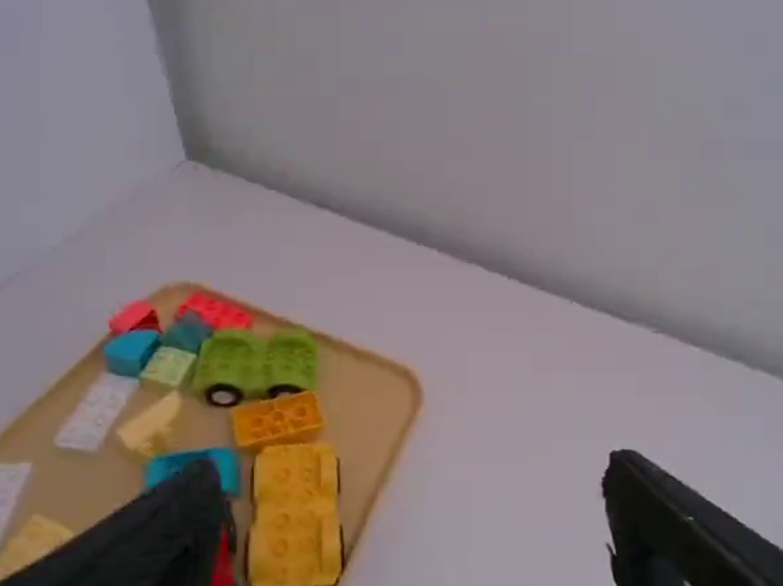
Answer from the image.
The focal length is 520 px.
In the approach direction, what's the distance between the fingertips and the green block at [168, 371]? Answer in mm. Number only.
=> 270
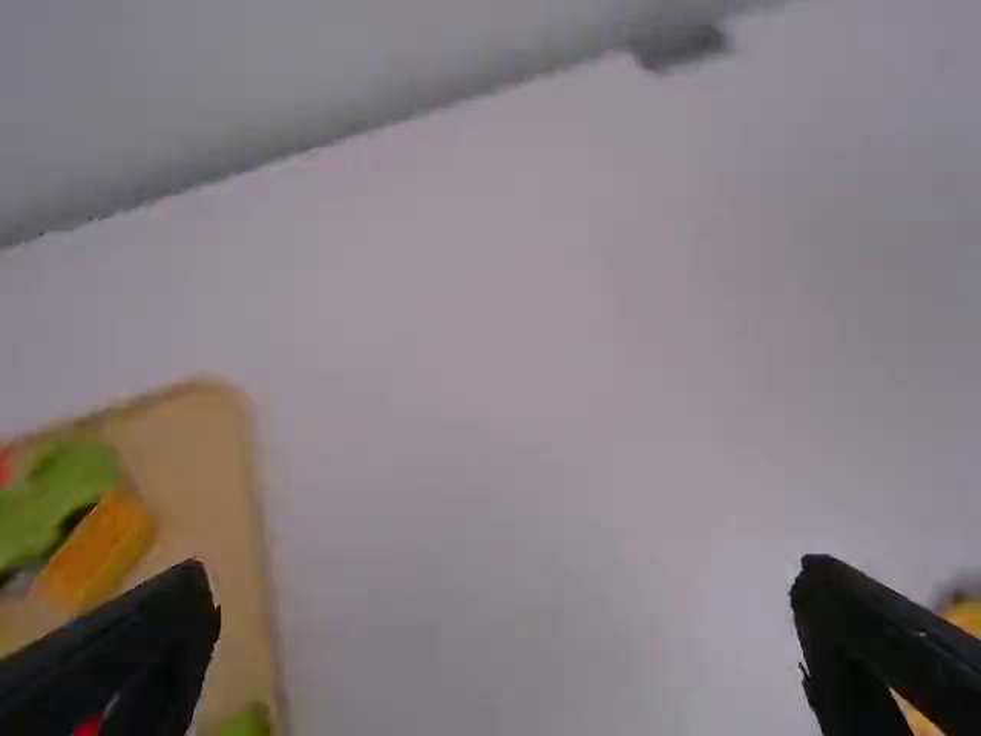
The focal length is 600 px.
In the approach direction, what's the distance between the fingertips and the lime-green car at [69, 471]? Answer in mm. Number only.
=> 229
